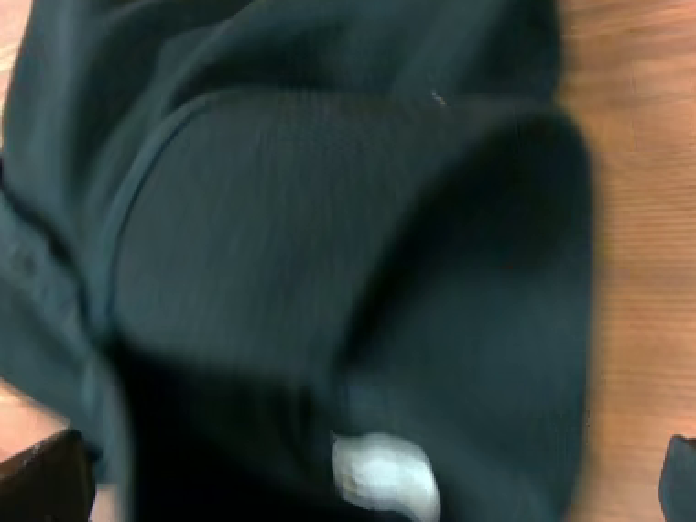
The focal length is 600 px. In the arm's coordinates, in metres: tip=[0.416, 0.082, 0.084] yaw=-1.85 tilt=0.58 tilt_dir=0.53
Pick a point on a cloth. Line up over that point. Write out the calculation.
Cloth: pixel (279, 268)
Going straight down, the gripper lands at: (495, 374)
Gap right in the image: about -0.041 m
Gap up in the image: about 0.028 m
Image right, in the arm's axes = (cos(yaw), sin(yaw)) = (cos(-1.85), sin(-1.85)) = (-0.276, -0.961)
Image up, in the arm's axes = (-sin(yaw), cos(yaw)) = (0.961, -0.276)
Move = gap right * image right + gap up * image up = -0.041 * (-0.276, -0.961) + 0.028 * (0.961, -0.276) = (0.038, 0.032) m
Goal = tip + move = (0.416, 0.082) + (0.038, 0.032) = (0.454, 0.114) m
Length of the move = sqrt(0.038^2 + 0.032^2) = 0.050 m
Lined up to begin with (within 0.02 m)? 0.050 >= 0.02, so no
